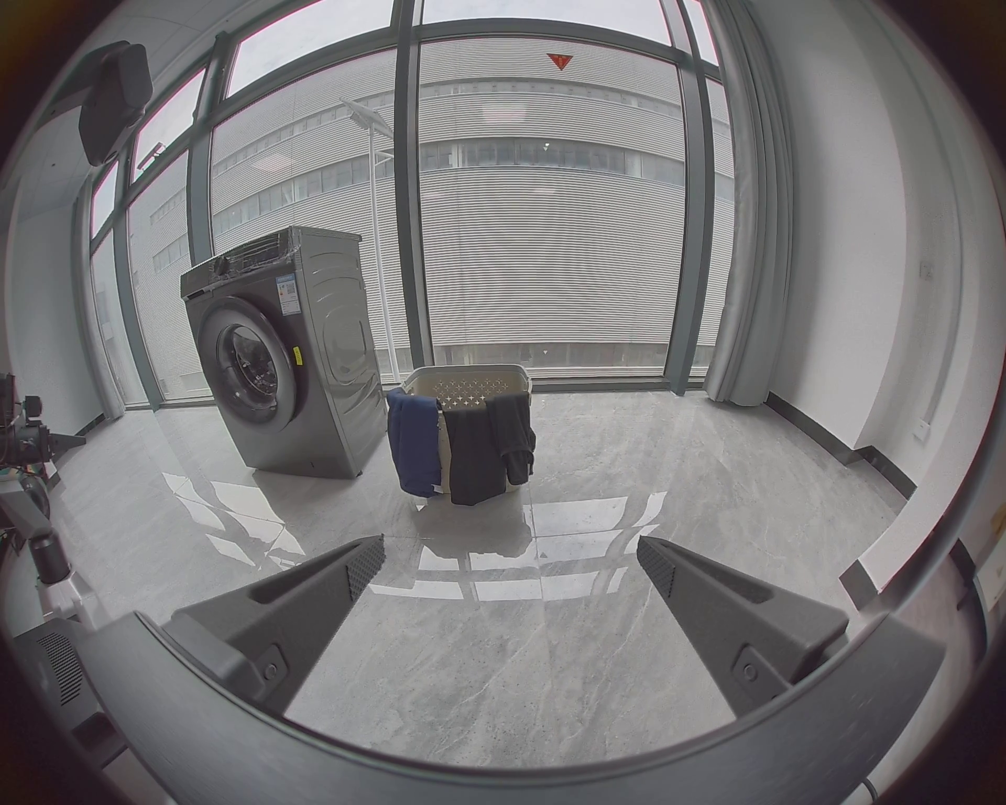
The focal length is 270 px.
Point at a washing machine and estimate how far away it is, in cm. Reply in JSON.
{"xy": [277, 308], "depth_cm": 60.0}
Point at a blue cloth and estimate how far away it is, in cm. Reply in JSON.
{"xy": [414, 432], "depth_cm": 67.2}
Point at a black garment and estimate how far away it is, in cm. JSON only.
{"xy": [508, 409], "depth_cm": 66.6}
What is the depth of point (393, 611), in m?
0.501
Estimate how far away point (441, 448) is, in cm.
72.4
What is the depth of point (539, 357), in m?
1.526
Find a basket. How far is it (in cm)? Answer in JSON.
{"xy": [459, 387], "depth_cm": 92.8}
